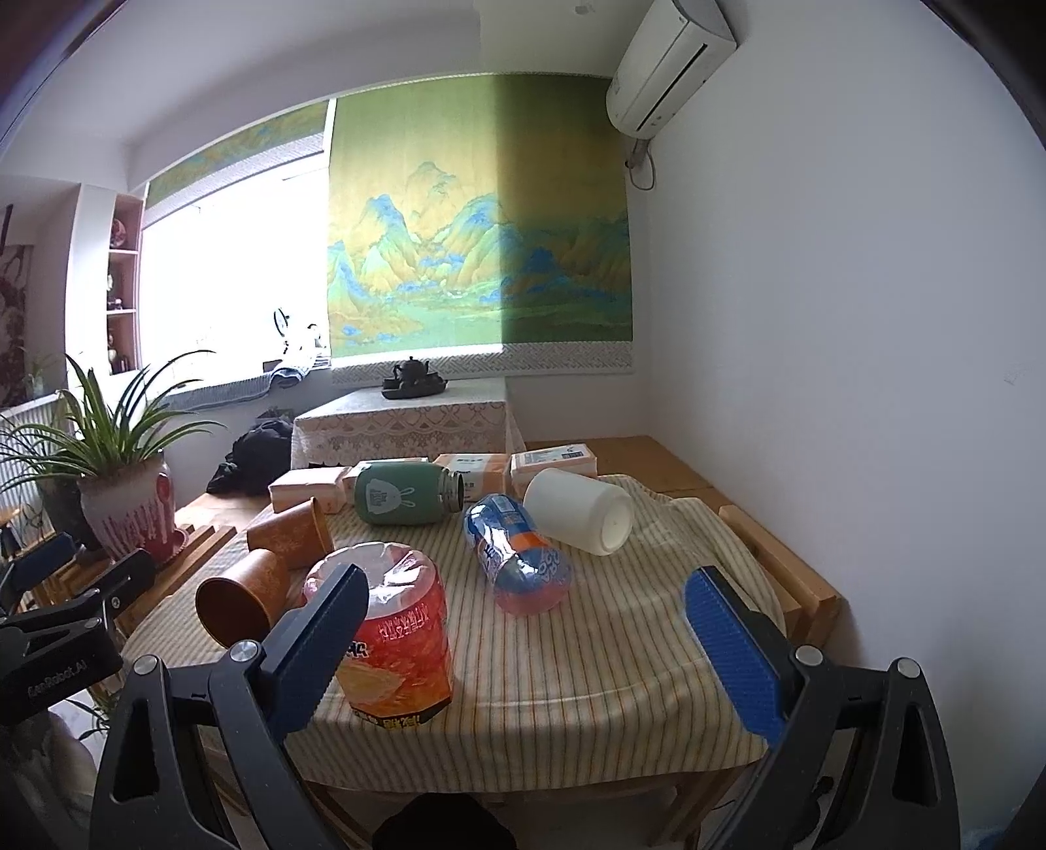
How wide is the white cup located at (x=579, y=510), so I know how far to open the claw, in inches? 2.8
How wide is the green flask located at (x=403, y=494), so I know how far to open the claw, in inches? 3.0
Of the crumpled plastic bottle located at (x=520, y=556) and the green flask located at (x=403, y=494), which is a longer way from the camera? green flask
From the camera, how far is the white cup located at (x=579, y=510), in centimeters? 37.8
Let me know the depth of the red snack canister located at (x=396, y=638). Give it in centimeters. 18.3
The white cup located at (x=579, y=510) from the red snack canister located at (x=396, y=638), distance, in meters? 0.231
